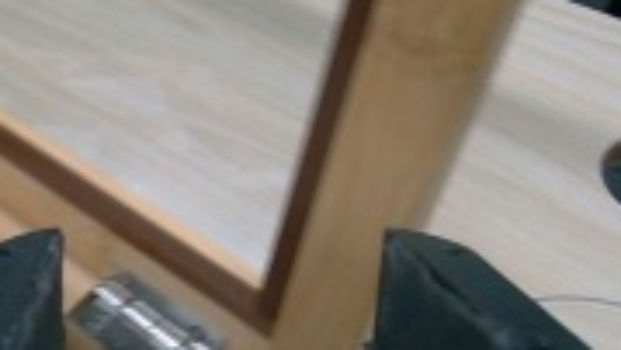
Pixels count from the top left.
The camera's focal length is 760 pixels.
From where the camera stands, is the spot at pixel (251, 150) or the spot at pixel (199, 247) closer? The spot at pixel (199, 247)
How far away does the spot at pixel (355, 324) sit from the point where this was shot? Around 14.9 centimetres
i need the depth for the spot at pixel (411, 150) Around 12.9 centimetres
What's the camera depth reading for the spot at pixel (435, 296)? Around 8.3 centimetres
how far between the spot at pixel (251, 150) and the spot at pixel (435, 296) Around 24.2 centimetres
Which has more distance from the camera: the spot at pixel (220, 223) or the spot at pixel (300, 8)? The spot at pixel (300, 8)
